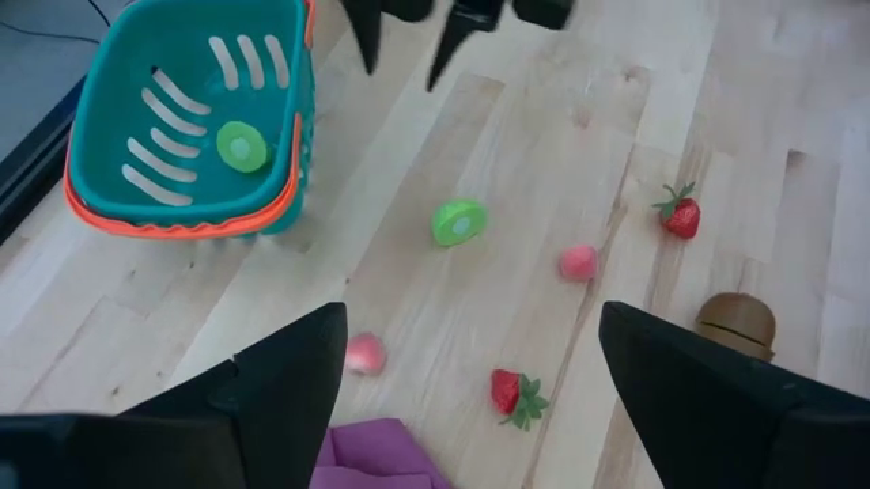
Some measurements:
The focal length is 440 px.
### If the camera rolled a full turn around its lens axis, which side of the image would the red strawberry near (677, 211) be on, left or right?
Right

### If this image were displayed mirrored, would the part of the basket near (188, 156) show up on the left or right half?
Right

